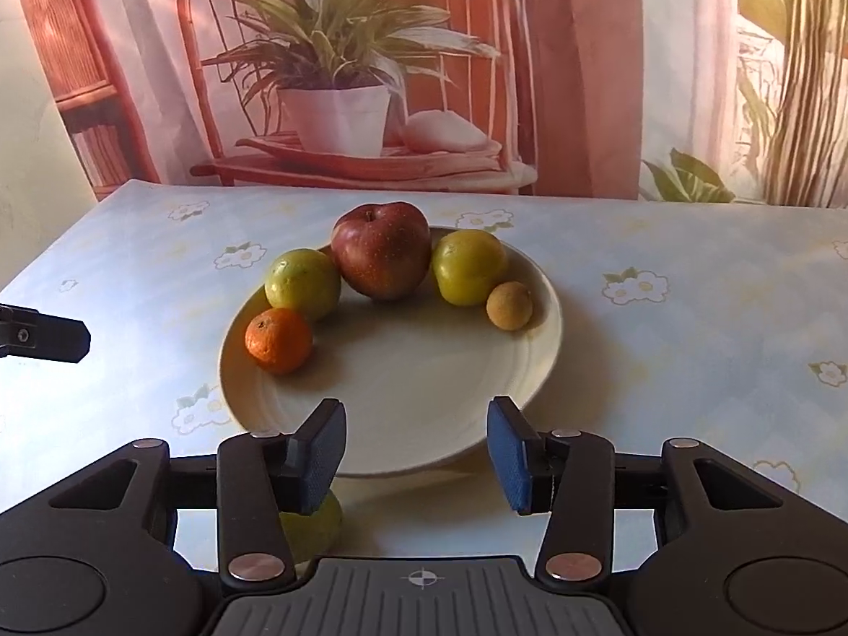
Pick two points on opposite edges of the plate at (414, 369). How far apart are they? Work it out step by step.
Physical size ≈ 18.3 cm
Edge pixels: (224, 399), (560, 340)
Size in the image = √((560 − 224)² + (399 − 340)²) = 341 px
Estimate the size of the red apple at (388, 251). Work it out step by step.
Physical size ≈ 6.0 cm
Edge pixels: (333, 255), (430, 248)
Size in the image = √((430 − 333)² + (255 − 248)²) = 97 px
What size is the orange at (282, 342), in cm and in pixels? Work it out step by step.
Physical size ≈ 3.8 cm
Edge pixels: (258, 315), (301, 364)
Size in the image = √((301 − 258)² + (364 − 315)²) = 65 px
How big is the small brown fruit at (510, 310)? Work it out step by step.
Physical size ≈ 2.8 cm
Edge pixels: (502, 283), (517, 329)
Size in the image = √((517 − 502)² + (329 − 283)²) = 48 px
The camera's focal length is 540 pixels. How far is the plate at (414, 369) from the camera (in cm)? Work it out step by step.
Depth = focal length × physical size ÷ size in the image = 540 × 18.3 ÷ 341 = 29.0 cm
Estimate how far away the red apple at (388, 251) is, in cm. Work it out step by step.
Depth = focal length × physical size ÷ size in the image = 540 × 6.0 ÷ 97 = 33.4 cm
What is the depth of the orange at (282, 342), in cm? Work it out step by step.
Depth = focal length × physical size ÷ size in the image = 540 × 3.8 ÷ 65 = 31.6 cm
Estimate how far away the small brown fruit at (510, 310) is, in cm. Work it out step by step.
Depth = focal length × physical size ÷ size in the image = 540 × 2.8 ÷ 48 = 31.5 cm
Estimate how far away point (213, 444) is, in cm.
28.3
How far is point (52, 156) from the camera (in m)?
0.89
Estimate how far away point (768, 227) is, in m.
0.36
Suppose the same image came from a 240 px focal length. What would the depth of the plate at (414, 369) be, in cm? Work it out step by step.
Depth = focal length × physical size ÷ size in the image = 240 × 18.3 ÷ 341 = 12.9 cm
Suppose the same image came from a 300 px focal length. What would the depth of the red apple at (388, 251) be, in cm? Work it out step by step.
Depth = focal length × physical size ÷ size in the image = 300 × 6.0 ÷ 97 = 18.6 cm
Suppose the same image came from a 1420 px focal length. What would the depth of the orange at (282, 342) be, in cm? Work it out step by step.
Depth = focal length × physical size ÷ size in the image = 1420 × 3.8 ÷ 65 = 83.0 cm
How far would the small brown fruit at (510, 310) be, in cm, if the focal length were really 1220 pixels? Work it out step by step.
Depth = focal length × physical size ÷ size in the image = 1220 × 2.8 ÷ 48 = 71.2 cm
